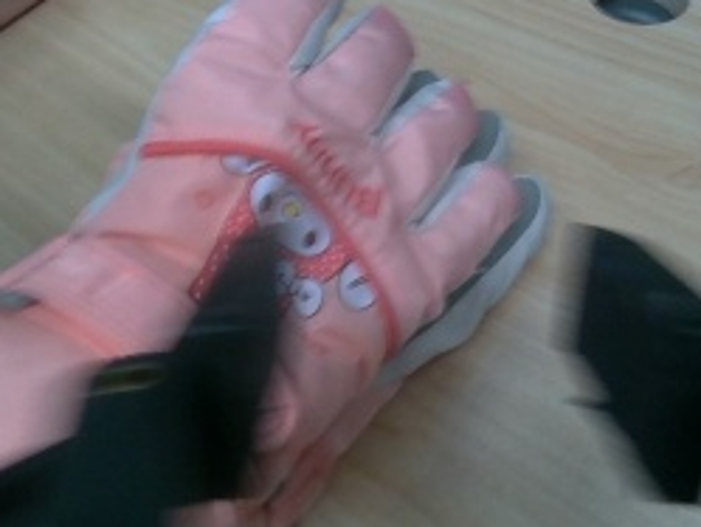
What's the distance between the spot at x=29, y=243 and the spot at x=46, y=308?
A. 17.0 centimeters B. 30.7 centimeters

A.

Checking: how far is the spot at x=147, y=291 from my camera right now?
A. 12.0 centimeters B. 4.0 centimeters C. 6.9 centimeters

A.

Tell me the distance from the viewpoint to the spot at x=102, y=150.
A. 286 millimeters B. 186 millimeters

A.

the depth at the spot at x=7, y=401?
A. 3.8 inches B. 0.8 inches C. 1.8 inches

A.

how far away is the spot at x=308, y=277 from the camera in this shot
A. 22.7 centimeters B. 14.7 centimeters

B.

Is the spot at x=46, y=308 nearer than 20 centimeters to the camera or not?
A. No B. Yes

B.

